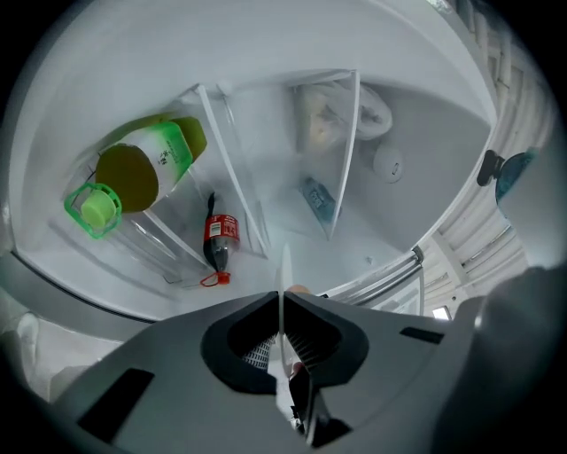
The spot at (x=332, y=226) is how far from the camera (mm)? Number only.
361
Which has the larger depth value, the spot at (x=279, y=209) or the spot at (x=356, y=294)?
spot at (x=279, y=209)
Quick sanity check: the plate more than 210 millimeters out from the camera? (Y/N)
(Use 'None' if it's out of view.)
None
